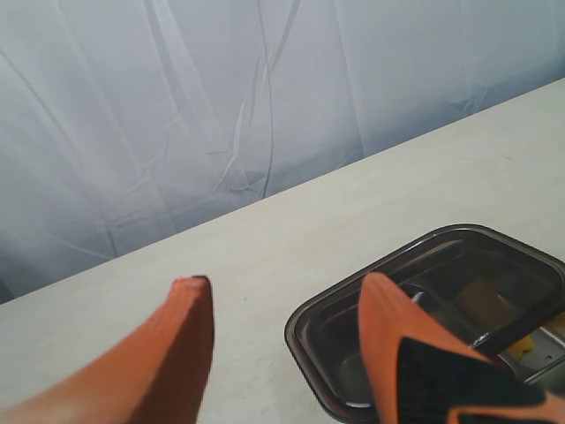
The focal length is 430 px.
Find the distance between the spot at pixel <332, 314> and the camera.
[1] 0.415 m
[2] 0.858 m
Answer:
[1]
what is distance of the spot at pixel <100, 396> to the camera
[1] 0.100 m
[2] 0.064 m
[3] 0.041 m
Answer:
[2]
Compute the depth of the spot at pixel <463, 24> in camera coordinates.
[1] 0.431 m
[2] 0.828 m
[3] 0.224 m
[4] 0.117 m
Answer:
[2]
depth from camera for the spot at pixel <199, 211>
[1] 2.304 m
[2] 1.376 m
[3] 0.822 m
[4] 3.857 m
Answer:
[3]
